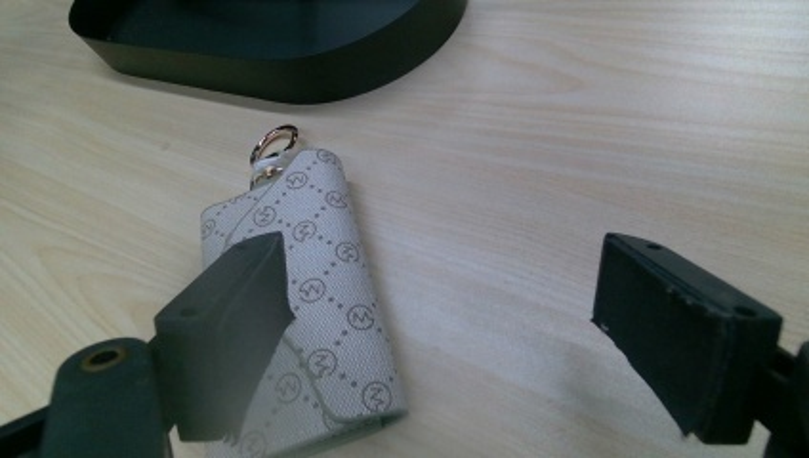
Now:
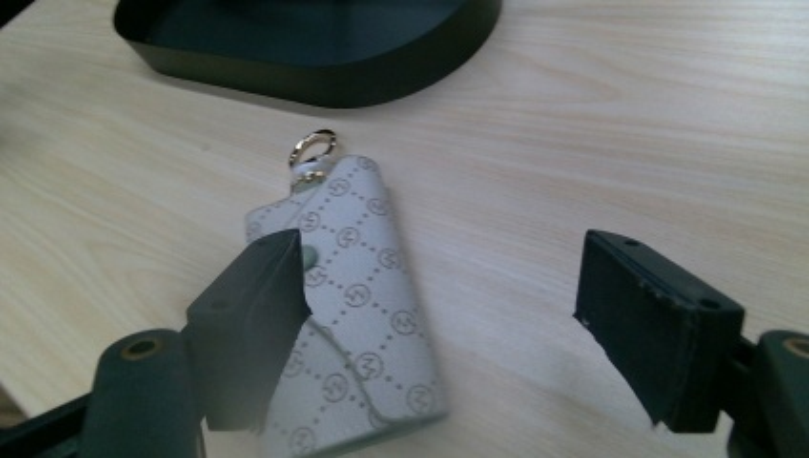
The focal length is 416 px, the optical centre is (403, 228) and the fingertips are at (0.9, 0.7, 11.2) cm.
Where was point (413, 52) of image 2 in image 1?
[376, 44]
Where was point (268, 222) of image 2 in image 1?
[223, 218]
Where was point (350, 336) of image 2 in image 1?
[302, 333]
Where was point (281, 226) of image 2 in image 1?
[236, 222]
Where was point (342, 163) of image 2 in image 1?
[301, 155]
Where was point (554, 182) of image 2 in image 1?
[518, 172]
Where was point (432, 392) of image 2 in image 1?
[389, 388]
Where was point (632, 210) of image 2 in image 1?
[596, 199]
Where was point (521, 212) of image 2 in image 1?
[486, 204]
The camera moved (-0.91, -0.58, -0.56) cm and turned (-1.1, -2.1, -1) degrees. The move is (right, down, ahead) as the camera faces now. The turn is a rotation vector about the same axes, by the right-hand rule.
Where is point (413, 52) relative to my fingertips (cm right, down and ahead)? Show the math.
Same point in image 1: (376, 44)
Lens distortion: small
With the camera's turn undone = (376, 44) rotated by (1.1, 2.1, 1) degrees = (394, 34)
Parallax in x = 394 − 413 = -19 px
Pixels from centre = 394 − 403 = -9 px
Depth = (focal length × move right − pixels from centre × move ahead) / parallax = (416 × (-0.91) − (-9) × (-0.56)) / (-19) = (-378.56 − 5.04) / (-19) = -383.6 / (-19) = 20.2 cm
Right of the camera = (x − centre x) × depth / focal length = (413 − 403) × 20.2 / 416 = 0.5 cm
Down from the camera = (y − centre y) × depth / focal length = (52 − 228) × 20.2 / 416 = -8.5 cm
Offset = (right, down, depth) − fingertips = (0.5, -8.5, 20.2) − (0.9, 0.7, 11.2) = (-0.4, -9.2, 9.0) cm
Between the fingers? no
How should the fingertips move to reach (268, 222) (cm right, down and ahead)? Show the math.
Same point in image 1: (223, 218)
Lens distortion: small
With the camera's turn undone = (223, 218) rotated by (1.1, 2.1, 1) degrees = (241, 207)
Parallax in x = 241 − 268 = -27 px
Pixels from centre = 241 − 403 = -162 px
Depth = (focal length × move right − pixels from centre × move ahead) / parallax = (416 × (-0.91) − (-162) × (-0.56)) / (-27) = (-378.56 − 90.72) / (-27) = -469.28 / (-27) = 17.4 cm
Right of the camera = (x − centre x) × depth / focal length = (268 − 403) × 17.4 / 416 = -5.6 cm
Down from the camera = (y − centre y) × depth / focal length = (222 − 228) × 17.4 / 416 = -0.3 cm
Offset = (right, down, depth) − fingertips = (-5.6, -0.3, 17.4) − (0.9, 0.7, 11.2) = (-6.5, -1.0, 6.2) cm
Between the fingers? no
